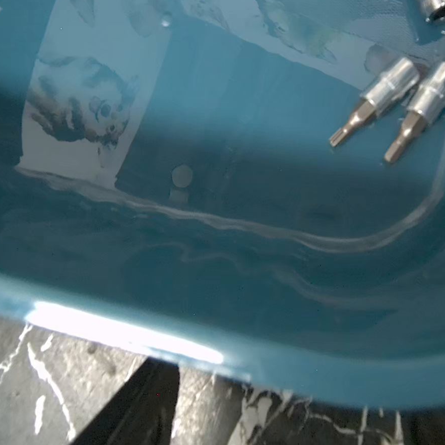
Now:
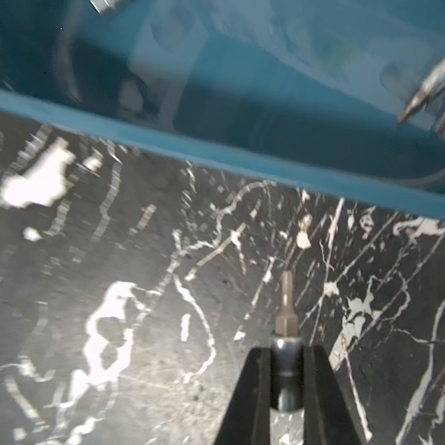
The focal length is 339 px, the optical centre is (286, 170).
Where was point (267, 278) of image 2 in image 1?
hidden
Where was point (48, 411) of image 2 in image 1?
out of view
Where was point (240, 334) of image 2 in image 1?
hidden
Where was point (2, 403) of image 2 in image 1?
out of view
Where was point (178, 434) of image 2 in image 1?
out of view
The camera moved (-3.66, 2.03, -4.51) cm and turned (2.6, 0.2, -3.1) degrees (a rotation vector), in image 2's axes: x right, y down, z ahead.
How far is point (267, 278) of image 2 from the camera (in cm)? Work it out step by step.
Same point in image 1: hidden, so can't triangulate
Estimated depth ≈ 15.5 cm
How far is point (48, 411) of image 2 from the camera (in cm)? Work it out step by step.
Same point in image 1: out of view, so can't triangulate
Estimated depth ≈ 15.4 cm
